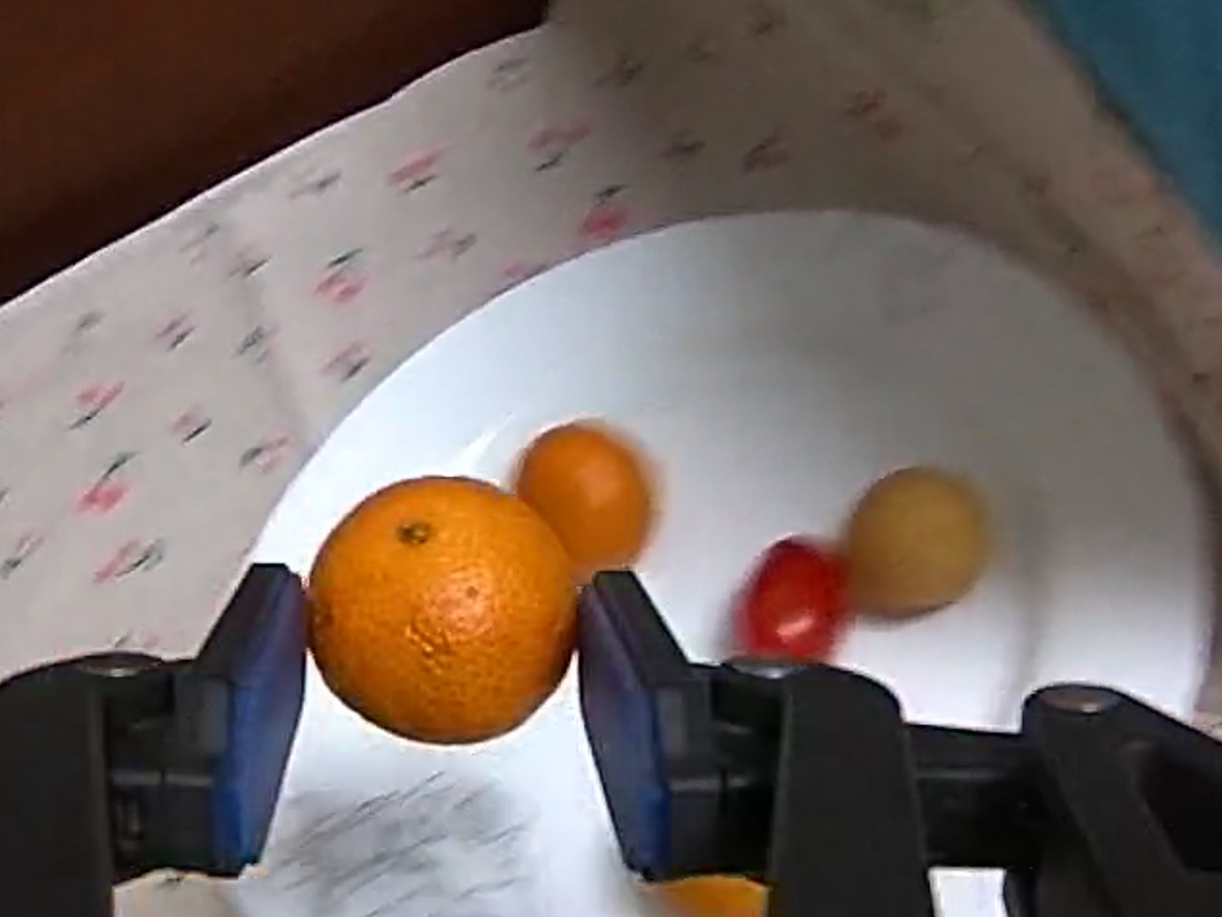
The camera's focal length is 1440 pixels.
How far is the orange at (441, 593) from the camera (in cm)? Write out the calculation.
Real size ~ 2.8 cm
Endpoints: (441, 477), (441, 743)
Size in pixels = 743 - 477 = 266 px
Distance from the camera = focal length * real size / size in pixels = 1440 * 2.8 / 266 = 15.2 cm
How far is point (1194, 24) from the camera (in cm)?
16.9
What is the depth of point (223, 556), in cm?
34.5
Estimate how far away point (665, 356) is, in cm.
32.1
